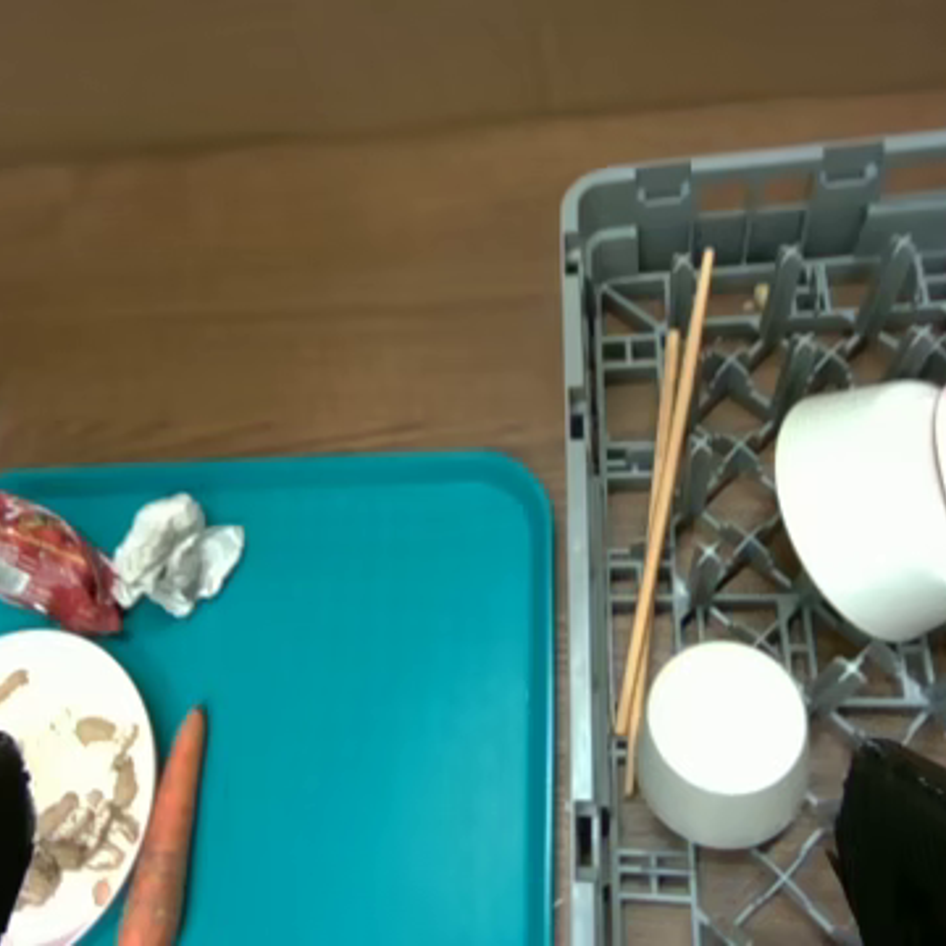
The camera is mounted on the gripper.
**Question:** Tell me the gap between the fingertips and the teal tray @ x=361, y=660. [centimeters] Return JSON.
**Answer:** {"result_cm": 39.9}

